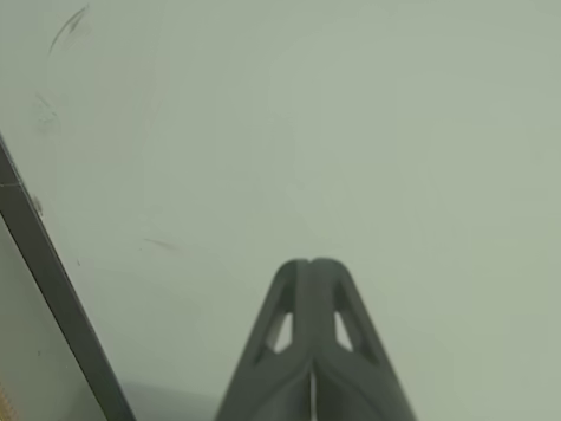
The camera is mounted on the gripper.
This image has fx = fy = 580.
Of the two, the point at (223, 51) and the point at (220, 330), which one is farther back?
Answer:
point at (220, 330)
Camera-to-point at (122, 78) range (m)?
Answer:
0.594
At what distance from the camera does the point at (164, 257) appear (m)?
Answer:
0.727
